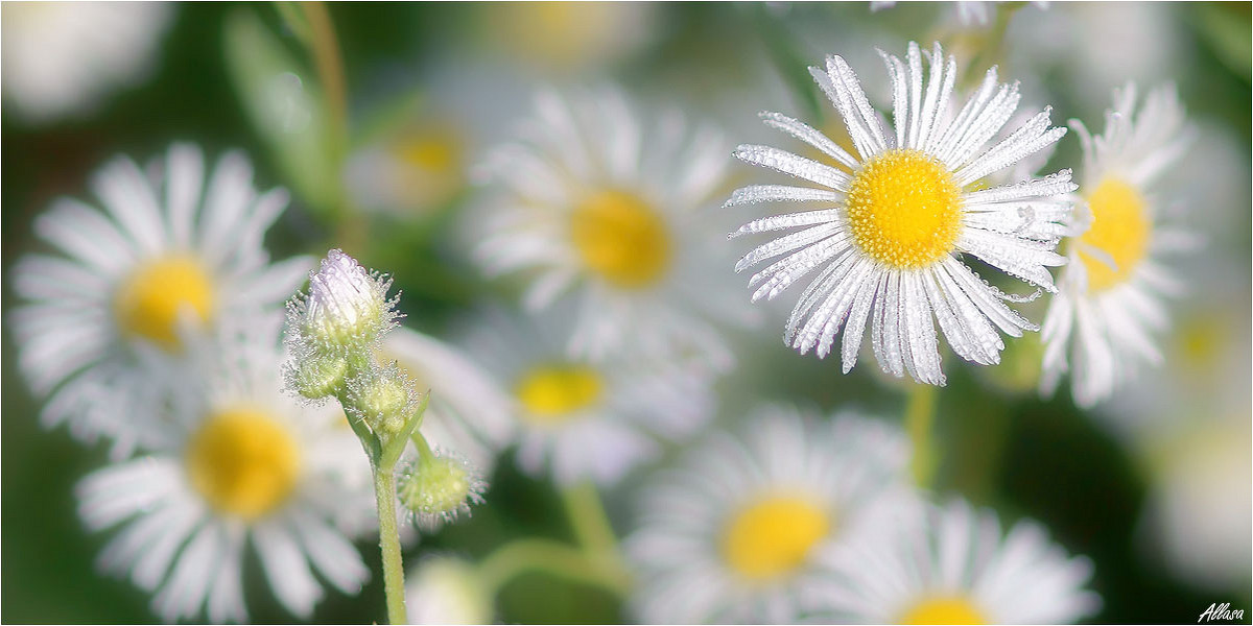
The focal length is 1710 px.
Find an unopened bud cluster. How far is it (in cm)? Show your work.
Position in the image: (370, 384)
Edge pixels: (309, 277), (450, 520)
Size in pixels = √((450 - 309)² + (520 - 277)²) = 281 px
True size ≈ 1.4 cm
Distance from the camera = focal length × true size / size in pixels = 1710 × 1.4 / 281 = 8.5 cm
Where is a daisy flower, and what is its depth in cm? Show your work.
Position in the image: (907, 218)
Edge pixels: (789, 343), (1017, 93)
Size in pixels = √((1017 - 789)² + (343 - 93)²) = 338 px
True size ≈ 1.8 cm
Distance from the camera = focal length × true size / size in pixels = 1710 × 1.8 / 338 = 9.1 cm
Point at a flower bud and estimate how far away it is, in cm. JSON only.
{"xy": [343, 308], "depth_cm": 8.7}
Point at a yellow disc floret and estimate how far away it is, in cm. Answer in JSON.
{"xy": [904, 209], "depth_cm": 9.2}
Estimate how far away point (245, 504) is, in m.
0.122
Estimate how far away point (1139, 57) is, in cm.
13.0
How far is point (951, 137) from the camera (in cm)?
9.1
